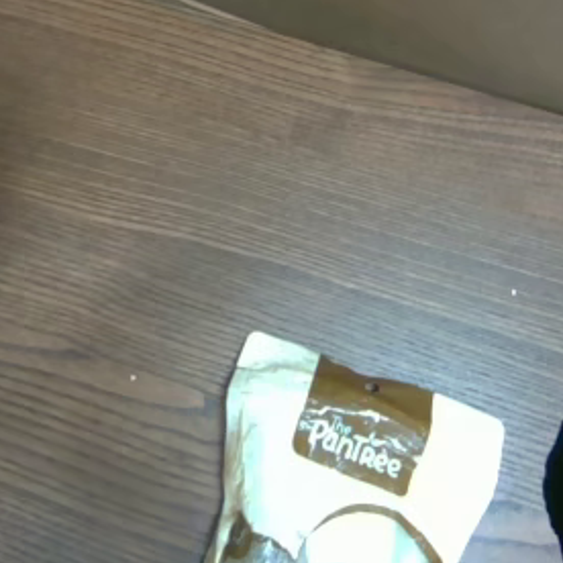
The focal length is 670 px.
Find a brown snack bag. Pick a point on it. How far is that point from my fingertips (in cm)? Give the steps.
Where the fingertips would meet: at (216, 448), depth ≈ 9.5 cm
Brown snack bag: at (364, 457), depth ≈ 35.7 cm
Forward = object depth − fingertip depth = 35.7 − 9.5 = 26.2 cm
Right of the fingertips ≈ 7.7 cm
Down from the fingertips ≈ 9.8 cm
Straight-line distance = √(forward² + right² + down²) = √(26.2² + 7.7² + 9.8²) = 29.0 cm
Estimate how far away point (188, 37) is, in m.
0.480
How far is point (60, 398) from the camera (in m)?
0.388
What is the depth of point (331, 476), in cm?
35.2
